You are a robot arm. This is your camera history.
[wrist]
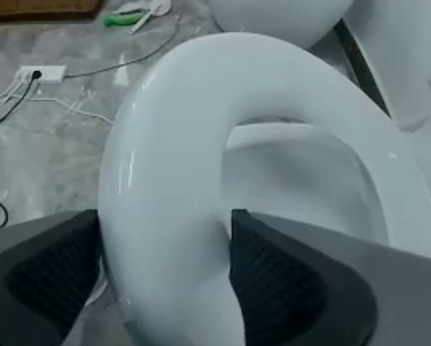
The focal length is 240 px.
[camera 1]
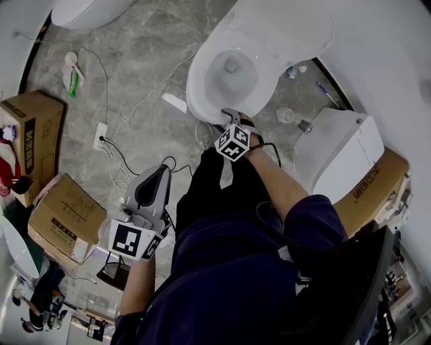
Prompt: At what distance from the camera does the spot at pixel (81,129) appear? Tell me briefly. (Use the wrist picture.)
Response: In camera coordinates, the spot at pixel (81,129) has a depth of 75.7cm.

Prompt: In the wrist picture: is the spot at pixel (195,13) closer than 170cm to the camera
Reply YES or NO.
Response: YES.

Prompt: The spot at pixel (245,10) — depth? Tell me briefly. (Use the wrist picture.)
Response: The spot at pixel (245,10) sits 86.9cm from the camera.

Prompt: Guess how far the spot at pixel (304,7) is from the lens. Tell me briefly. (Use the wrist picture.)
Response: The camera is separated from the spot at pixel (304,7) by 78.8cm.

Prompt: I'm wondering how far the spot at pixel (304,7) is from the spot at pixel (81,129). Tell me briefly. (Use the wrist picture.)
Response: The distance from the spot at pixel (81,129) to the spot at pixel (304,7) is 97.2cm.

